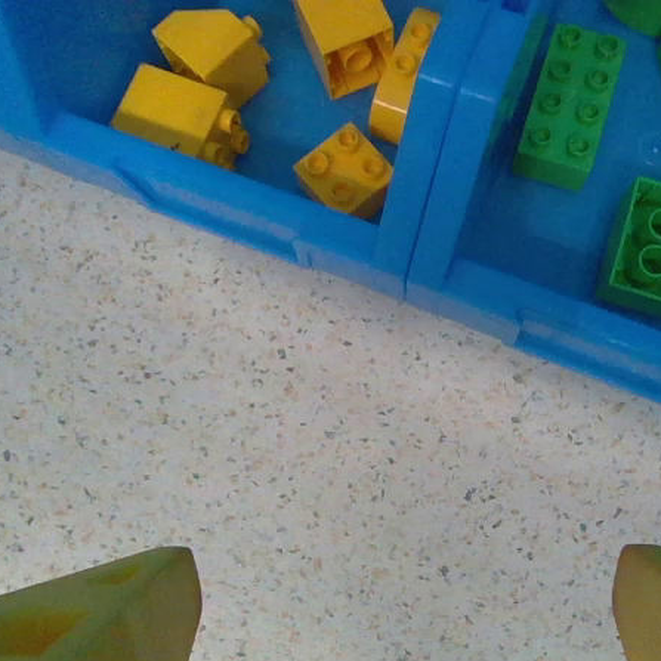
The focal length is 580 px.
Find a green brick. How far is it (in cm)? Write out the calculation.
Position in the image: (574, 95)
Opposite edges: (547, 182), (593, 33)
Size in pixels = √((593 - 547)² + (182 - 33)²) = 156 px
True size ≈ 6.6 cm
Distance from the camera = focal length · true size / size in pixels = 580 · 6.6 / 156 = 24.5 cm
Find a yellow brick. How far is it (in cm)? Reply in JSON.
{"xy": [397, 87], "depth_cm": 24.3}
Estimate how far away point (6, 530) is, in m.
0.238
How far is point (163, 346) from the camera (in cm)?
25.0
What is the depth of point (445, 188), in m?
0.166
